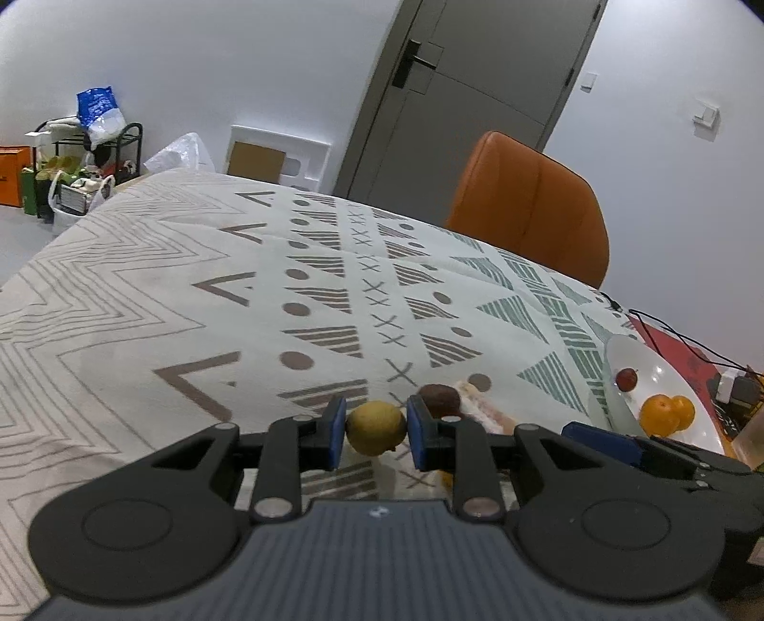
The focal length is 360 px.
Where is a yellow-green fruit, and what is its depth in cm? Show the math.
Pixel: (375, 428)
Endpoints: (366, 403), (384, 451)
Span in pixels = sqrt((384 - 366)**2 + (451 - 403)**2) = 51 px
Physical span ~ 2.0 cm
Depth = focal length * physical span / span in pixels = 360 * 2.0 / 51 = 14.1 cm
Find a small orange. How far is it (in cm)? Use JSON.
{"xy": [659, 419], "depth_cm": 23.7}
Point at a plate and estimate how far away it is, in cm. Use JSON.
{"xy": [659, 378], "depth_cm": 31.1}
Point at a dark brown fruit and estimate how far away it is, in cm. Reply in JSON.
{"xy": [627, 376], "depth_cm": 28.9}
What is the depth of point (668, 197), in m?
0.805
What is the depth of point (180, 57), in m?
1.051
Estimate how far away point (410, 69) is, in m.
1.240
